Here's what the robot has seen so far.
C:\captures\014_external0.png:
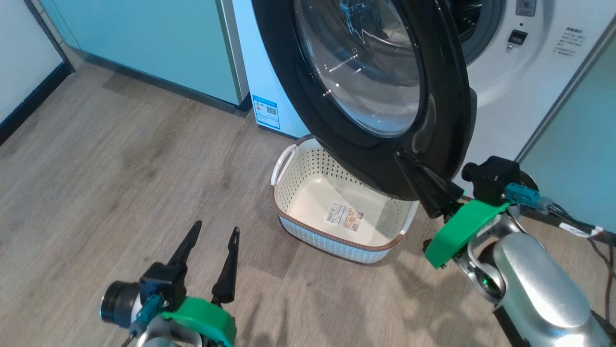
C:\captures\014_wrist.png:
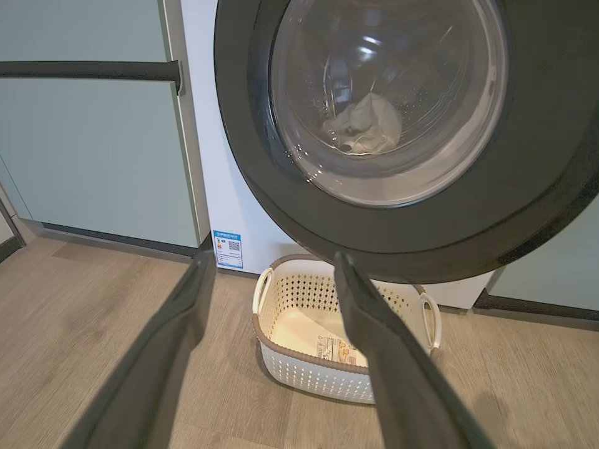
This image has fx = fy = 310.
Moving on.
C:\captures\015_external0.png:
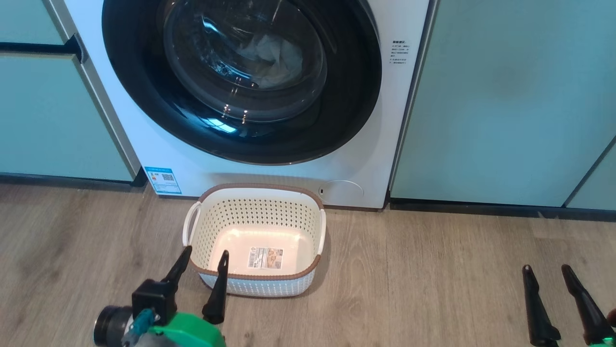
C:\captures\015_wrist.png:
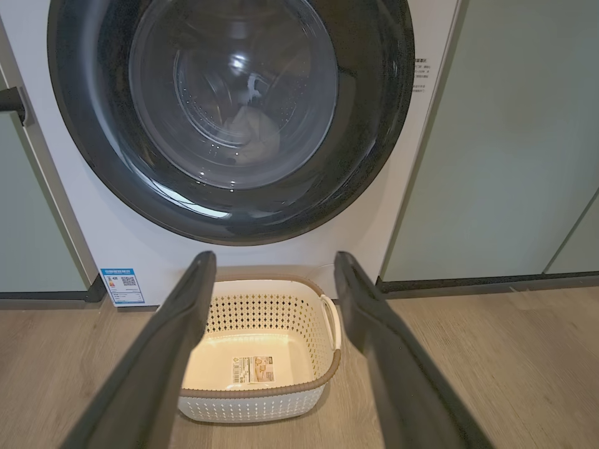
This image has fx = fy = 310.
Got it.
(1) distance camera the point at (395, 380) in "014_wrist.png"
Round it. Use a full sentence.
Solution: The z-distance from the camera to the point at (395, 380) in "014_wrist.png" is 0.06m.
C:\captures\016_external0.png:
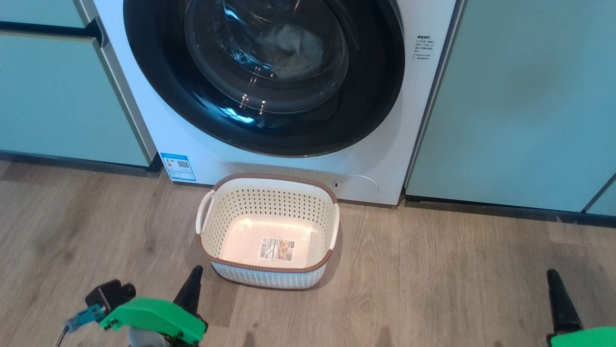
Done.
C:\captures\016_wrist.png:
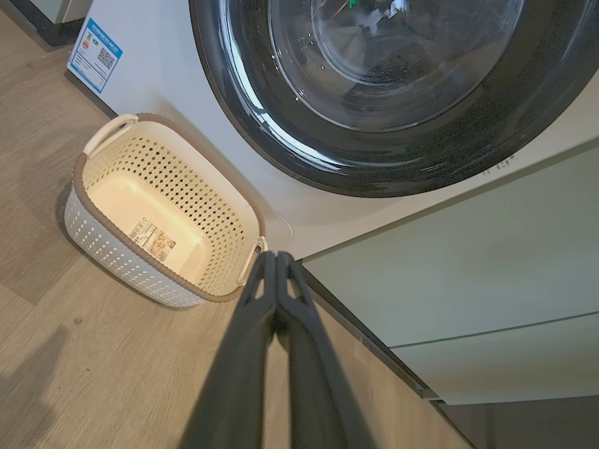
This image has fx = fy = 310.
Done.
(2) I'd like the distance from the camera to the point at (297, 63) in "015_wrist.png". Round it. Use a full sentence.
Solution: The estimated depth of the point at (297, 63) in "015_wrist.png" from the camera is 0.43m.
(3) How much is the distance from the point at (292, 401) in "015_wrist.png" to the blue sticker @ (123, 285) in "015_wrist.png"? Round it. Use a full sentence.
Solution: A string stretched from the point at (292, 401) in "015_wrist.png" to the blue sticker @ (123, 285) in "015_wrist.png" would measure 0.43m.
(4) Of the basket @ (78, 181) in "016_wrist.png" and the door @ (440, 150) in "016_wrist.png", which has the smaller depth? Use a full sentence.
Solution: Of the basket @ (78, 181) in "016_wrist.png" and the door @ (440, 150) in "016_wrist.png", the camera is closer to the basket.
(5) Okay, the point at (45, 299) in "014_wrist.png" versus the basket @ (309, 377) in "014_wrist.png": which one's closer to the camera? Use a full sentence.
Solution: The nearer to the camera, of the point at (45, 299) in "014_wrist.png" and the basket @ (309, 377) in "014_wrist.png", is the basket @ (309, 377) in "014_wrist.png".
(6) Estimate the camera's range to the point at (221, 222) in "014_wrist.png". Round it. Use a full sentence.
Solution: The camera sees the point at (221, 222) in "014_wrist.png" at a depth of 0.69m.
